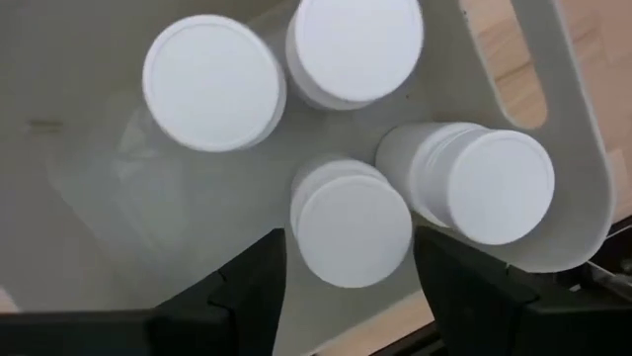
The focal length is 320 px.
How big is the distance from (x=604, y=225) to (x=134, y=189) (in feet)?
0.613

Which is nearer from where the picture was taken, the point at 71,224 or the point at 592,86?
the point at 71,224

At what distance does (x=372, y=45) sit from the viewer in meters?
0.085

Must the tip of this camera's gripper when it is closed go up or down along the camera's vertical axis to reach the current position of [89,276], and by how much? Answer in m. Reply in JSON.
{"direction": "down", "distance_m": 0.023}

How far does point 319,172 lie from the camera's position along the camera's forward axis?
4.42 inches

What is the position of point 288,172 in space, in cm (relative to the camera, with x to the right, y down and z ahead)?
(-1.5, -0.4, 16.4)

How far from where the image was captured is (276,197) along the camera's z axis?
164 millimetres

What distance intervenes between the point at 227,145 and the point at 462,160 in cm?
6.7

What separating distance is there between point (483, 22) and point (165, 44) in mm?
155

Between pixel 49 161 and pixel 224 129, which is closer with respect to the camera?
pixel 224 129

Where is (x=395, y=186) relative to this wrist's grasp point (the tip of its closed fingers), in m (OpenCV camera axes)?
(0.022, -0.017, 0.023)

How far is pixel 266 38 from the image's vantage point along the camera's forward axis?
152 millimetres

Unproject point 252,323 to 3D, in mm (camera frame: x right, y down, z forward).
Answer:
(-15, 31, 70)

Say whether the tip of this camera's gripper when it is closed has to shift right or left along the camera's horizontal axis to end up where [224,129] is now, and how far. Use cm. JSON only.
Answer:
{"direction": "left", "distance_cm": 3.5}

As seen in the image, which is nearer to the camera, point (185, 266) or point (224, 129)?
point (224, 129)

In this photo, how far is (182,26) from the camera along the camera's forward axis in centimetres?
8.0

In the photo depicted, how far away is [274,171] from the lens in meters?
0.162

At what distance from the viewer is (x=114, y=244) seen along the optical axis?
0.523ft

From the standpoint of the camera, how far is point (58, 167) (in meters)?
0.150

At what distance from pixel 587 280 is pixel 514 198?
0.466 ft

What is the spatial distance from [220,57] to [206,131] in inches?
0.76

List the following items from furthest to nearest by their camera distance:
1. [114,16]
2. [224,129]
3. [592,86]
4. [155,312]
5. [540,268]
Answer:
1. [592,86]
2. [114,16]
3. [540,268]
4. [224,129]
5. [155,312]

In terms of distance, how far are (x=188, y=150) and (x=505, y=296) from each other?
14.3 centimetres

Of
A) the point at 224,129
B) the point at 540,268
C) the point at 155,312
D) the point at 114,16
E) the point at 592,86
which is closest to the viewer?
the point at 155,312

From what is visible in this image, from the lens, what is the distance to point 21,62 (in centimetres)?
14.1

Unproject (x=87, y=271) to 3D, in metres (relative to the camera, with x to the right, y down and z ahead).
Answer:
(-0.104, 0.040, 0.142)

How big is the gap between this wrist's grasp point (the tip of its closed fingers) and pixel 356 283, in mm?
17
